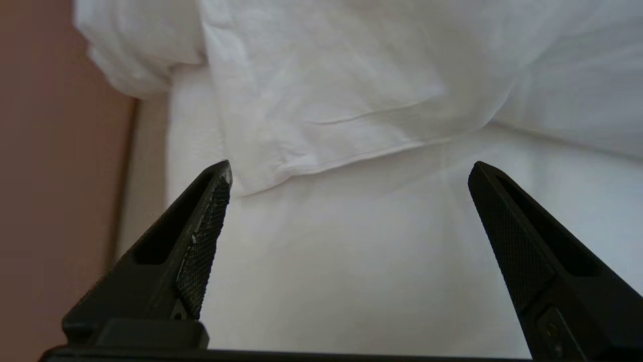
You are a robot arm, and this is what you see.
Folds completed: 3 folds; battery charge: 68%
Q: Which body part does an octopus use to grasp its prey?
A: An octopus grasps its prey with its sucker-lined arms.
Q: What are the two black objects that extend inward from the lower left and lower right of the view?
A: The gripper's fingers
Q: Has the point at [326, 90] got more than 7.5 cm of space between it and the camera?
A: Yes
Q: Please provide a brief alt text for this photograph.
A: Gripper above rumpled pale fabric
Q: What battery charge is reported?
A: The reported battery charge is 68%.
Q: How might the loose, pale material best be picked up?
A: Pinch a raised fold gently
